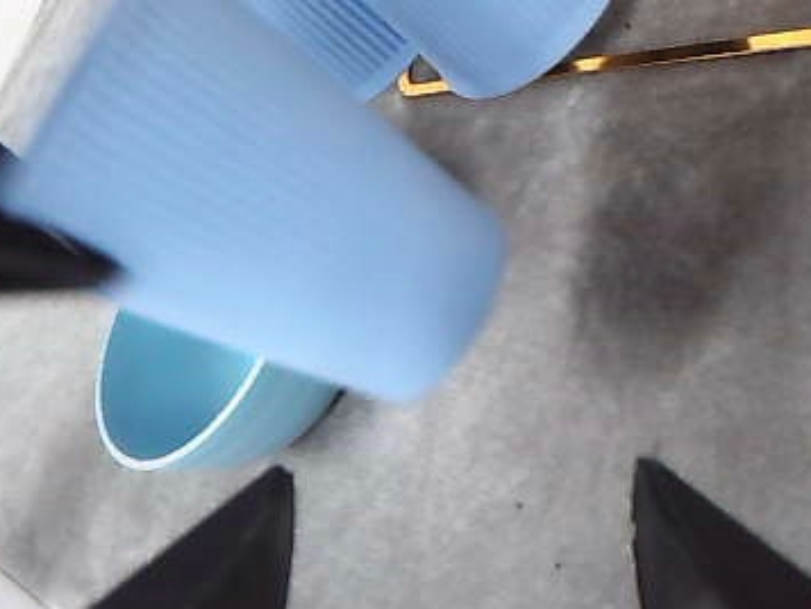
Looking down the gripper's axis, the fingertips are behind the bowl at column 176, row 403 by 26.0 cm.
To be level with the cup, the gripper must still advance 8.6 cm.
The left/right displacement of the bowl relative to the tool tip is 11.4 cm left.
The sideways and vertical offset from the gripper's axis to the cup is 4.2 cm left and 0.9 cm up.
